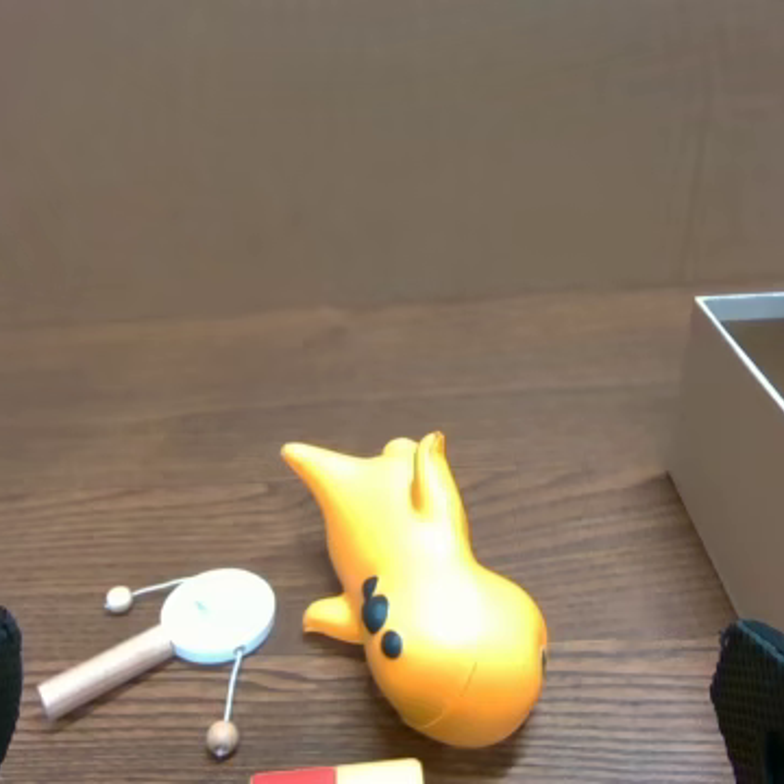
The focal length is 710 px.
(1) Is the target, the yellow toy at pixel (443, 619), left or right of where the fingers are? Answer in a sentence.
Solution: To grasp the yellow toy at pixel (443, 619), the jaws have to slide right.
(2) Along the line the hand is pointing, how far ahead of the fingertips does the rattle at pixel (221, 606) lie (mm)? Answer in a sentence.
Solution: The fingertips would draw even with the rattle at pixel (221, 606) after a forward move of 168 millimetres.
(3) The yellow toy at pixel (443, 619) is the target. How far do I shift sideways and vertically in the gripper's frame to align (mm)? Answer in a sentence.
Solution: Aligning the claw with the yellow toy at pixel (443, 619) in the gripper frame takes 23 millimetres to the right and 99 millimetres down.
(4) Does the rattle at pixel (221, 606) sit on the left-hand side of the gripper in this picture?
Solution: yes
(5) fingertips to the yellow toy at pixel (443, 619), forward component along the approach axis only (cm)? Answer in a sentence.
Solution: For the fingertips to be even with the yellow toy at pixel (443, 619), the arm must advance 10.8 centimetres.
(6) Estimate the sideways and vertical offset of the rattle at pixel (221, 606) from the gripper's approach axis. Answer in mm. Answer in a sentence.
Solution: The sideways and vertical offset from the gripper's axis to the rattle at pixel (221, 606) is 68 millimetres to the left and 149 millimetres down.
